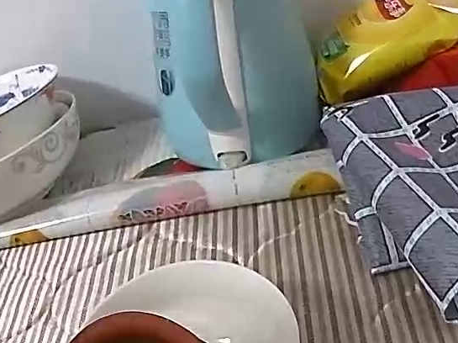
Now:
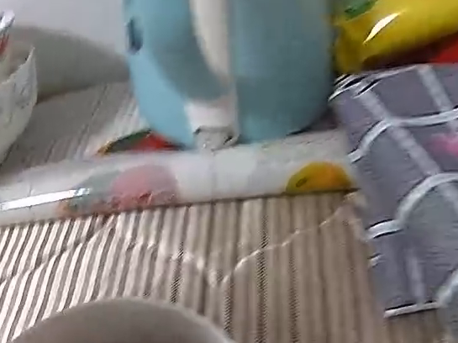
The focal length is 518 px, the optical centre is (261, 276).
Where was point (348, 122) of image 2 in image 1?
[333, 140]
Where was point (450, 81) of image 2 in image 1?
[408, 103]
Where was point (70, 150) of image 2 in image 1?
[110, 176]
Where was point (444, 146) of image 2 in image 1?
[404, 151]
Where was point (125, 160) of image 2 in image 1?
[161, 180]
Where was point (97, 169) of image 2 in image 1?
[140, 187]
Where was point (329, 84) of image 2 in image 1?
[317, 114]
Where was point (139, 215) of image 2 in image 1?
[178, 221]
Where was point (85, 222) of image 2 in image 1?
[133, 229]
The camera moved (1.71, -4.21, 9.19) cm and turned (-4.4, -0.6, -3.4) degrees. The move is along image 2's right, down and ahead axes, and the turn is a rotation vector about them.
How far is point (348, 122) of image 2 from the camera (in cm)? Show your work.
Same point in image 1: (333, 140)
Lens distortion: too large to triangulate
Depth ≈ 25.8 cm
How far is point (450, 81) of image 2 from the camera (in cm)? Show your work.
Same point in image 1: (408, 103)
Lens distortion: too large to triangulate
Depth ≈ 25.2 cm
